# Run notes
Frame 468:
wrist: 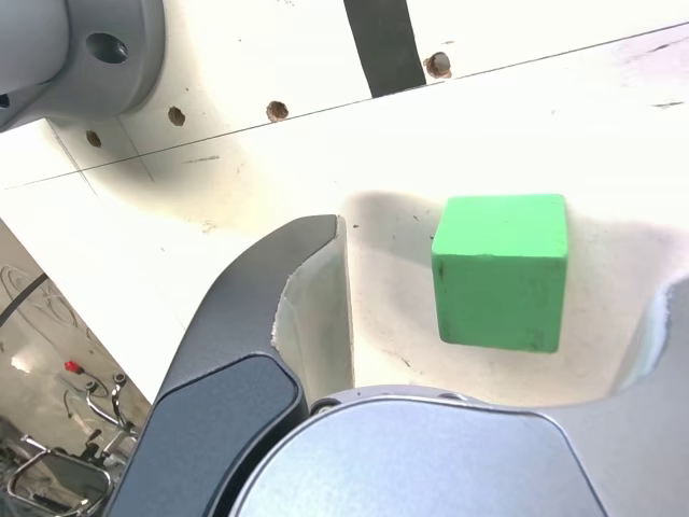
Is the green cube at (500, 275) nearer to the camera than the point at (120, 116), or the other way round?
the green cube at (500, 275)

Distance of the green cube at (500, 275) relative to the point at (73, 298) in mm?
roughly 315 millimeters

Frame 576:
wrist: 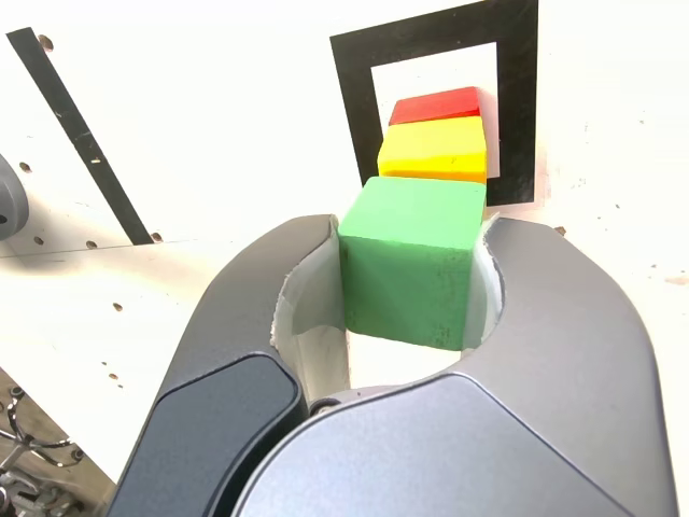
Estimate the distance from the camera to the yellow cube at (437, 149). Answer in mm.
roughly 159 millimeters

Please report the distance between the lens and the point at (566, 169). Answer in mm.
roughly 226 millimeters

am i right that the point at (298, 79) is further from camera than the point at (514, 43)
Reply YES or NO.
YES

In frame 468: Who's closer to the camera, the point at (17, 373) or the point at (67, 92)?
the point at (67, 92)

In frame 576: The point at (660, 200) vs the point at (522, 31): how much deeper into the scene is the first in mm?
roughly 32 millimeters

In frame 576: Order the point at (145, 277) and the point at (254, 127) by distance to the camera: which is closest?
the point at (254, 127)

